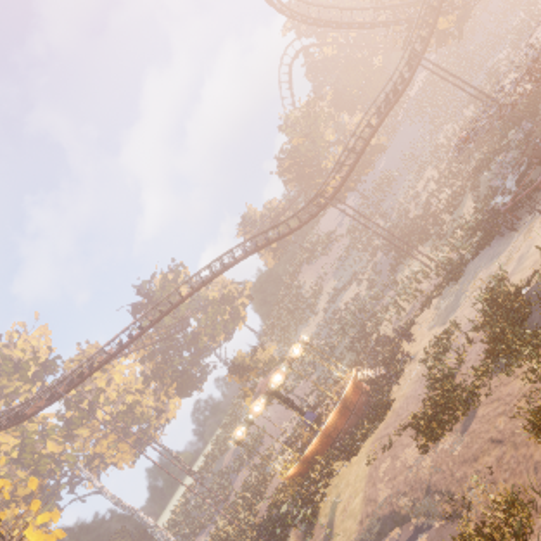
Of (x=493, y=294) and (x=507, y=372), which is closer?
(x=507, y=372)

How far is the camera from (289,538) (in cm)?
2554

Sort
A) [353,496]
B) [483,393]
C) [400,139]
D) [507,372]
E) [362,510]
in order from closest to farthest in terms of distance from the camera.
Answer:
[507,372] → [483,393] → [362,510] → [353,496] → [400,139]

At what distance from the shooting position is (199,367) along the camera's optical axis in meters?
65.1

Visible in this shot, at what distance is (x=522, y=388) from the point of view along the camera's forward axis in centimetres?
1334

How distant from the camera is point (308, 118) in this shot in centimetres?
5526

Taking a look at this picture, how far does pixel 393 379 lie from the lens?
85.3ft

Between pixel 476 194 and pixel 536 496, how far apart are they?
3542 centimetres

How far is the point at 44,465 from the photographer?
53504 millimetres

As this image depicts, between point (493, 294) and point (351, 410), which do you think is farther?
point (351, 410)

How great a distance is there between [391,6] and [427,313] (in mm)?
25446

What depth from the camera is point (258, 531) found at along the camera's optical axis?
30045mm

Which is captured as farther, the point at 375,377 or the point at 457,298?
the point at 375,377

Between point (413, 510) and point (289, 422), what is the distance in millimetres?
35664

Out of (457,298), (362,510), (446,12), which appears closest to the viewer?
(362,510)

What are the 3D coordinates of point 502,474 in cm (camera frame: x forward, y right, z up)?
(1203, 497, -444)

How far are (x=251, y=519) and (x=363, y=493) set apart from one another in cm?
1694

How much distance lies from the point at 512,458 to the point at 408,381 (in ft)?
43.0

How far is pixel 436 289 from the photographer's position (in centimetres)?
3239

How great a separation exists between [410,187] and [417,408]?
146ft

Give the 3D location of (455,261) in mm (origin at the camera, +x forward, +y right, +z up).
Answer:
(32369, 10516, 395)

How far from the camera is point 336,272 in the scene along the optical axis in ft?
232

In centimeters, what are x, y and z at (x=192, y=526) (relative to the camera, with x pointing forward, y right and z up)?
(5675, -828, -2710)
